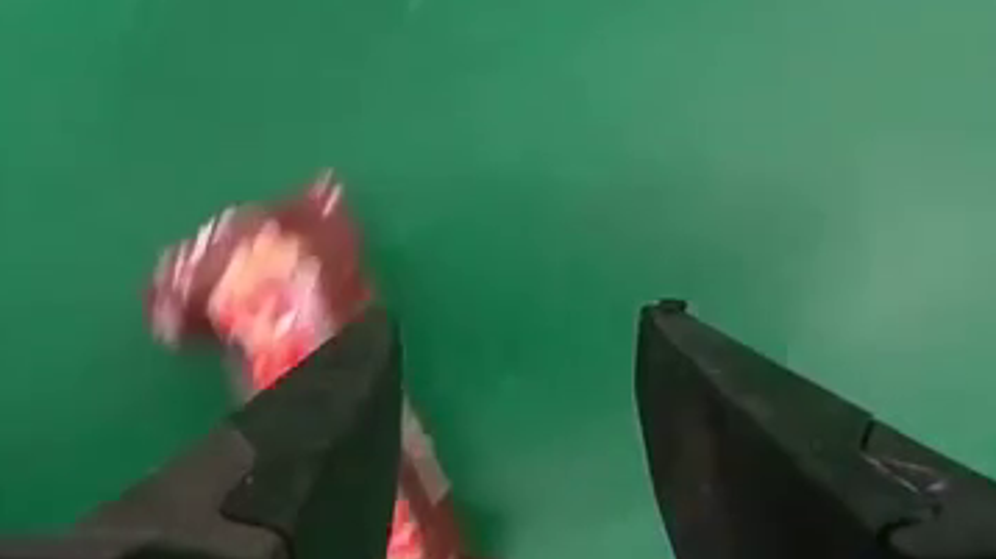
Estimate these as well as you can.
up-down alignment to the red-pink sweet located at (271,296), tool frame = 2 cm down
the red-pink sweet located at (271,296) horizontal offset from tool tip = 4 cm left
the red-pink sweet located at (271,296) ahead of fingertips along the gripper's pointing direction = 6 cm
